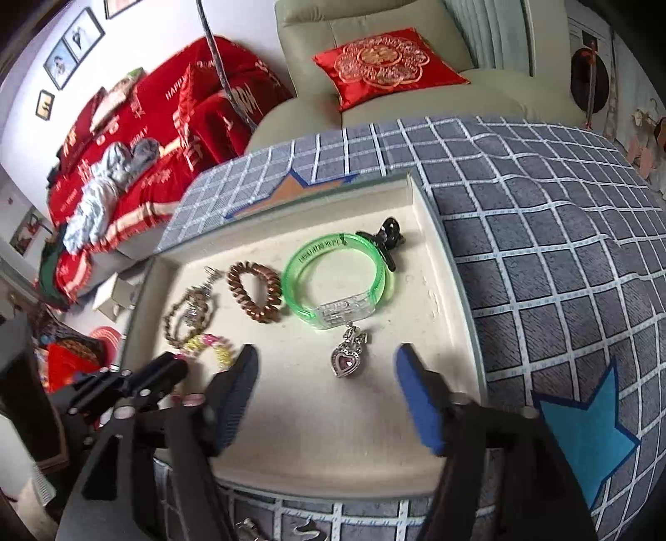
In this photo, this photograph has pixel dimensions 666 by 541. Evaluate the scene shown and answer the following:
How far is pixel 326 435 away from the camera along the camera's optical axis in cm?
13.7

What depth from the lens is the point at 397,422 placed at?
0.129 meters

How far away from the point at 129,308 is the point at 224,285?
151.2 centimetres

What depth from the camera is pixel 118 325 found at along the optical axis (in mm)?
1227

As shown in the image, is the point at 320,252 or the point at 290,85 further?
the point at 290,85

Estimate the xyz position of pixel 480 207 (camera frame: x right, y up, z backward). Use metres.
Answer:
(0.133, 0.067, -0.186)

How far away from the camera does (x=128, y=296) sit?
1.240 metres

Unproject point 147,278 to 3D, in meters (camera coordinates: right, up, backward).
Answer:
(-0.204, 0.007, -0.243)

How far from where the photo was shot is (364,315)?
0.552 feet

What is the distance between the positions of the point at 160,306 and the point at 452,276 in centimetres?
28.7

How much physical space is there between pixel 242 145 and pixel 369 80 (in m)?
0.442

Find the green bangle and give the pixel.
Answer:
(333, 274)

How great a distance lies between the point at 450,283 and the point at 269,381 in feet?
0.439

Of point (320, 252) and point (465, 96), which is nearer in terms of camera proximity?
point (320, 252)

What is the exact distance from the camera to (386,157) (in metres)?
0.258

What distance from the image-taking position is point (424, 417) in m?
0.077

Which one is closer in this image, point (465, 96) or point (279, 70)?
point (465, 96)

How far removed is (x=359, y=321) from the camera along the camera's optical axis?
0.556ft
